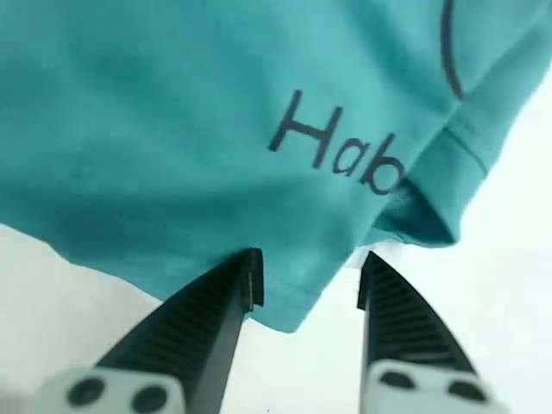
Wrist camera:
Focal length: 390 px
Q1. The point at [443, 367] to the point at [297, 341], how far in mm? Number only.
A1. 148

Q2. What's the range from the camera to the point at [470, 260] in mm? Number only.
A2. 200

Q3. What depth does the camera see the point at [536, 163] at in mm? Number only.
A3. 180

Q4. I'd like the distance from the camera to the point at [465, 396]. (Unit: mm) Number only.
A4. 72

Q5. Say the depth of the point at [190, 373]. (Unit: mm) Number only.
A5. 82

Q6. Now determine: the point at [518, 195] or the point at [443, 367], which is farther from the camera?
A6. point at [518, 195]

